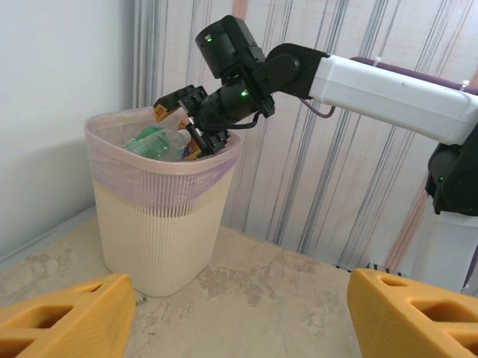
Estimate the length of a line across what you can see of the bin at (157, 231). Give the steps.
Physical size ~ 24.9 cm
Edge pixels: (94, 186), (221, 220)
Apparent size = sqrt((221 - 94)**2 + (220 - 186)**2) = 131 px
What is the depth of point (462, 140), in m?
0.316
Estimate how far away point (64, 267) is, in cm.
59.3
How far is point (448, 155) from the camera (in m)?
0.350
